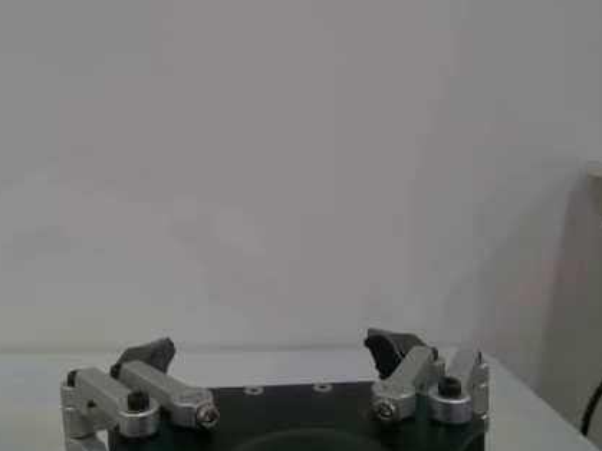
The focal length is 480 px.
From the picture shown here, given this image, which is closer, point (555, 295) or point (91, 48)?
point (91, 48)

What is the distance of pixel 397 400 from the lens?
148 millimetres

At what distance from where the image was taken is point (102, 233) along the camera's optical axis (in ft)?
1.747

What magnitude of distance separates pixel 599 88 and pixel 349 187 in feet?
0.967

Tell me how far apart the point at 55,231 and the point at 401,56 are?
440 mm

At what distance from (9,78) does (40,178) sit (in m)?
0.114

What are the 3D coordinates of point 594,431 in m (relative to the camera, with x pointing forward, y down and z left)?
(0.594, 0.244, -0.344)

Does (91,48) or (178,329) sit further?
(178,329)

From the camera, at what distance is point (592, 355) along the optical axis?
0.591 m

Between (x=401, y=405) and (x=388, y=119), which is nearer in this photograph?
(x=401, y=405)

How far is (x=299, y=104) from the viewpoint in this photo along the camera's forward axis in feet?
1.739

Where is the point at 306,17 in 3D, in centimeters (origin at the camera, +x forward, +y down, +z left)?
(51.4, -22.2, -0.4)

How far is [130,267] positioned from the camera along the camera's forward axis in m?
0.543

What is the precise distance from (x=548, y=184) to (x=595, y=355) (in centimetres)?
20.9

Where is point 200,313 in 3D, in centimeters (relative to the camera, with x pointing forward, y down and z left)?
(56.2, 10.7, 12.3)

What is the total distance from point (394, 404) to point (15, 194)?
522mm

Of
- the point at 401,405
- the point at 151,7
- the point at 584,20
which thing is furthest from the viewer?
the point at 584,20

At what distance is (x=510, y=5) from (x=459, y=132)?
142 millimetres

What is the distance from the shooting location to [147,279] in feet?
1.797

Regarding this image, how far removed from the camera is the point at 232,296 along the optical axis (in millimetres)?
562

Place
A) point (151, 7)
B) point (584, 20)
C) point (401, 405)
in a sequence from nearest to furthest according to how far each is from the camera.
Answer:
point (401, 405) < point (151, 7) < point (584, 20)

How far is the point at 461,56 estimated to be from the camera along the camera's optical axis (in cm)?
54.1

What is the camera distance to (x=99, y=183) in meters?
0.523
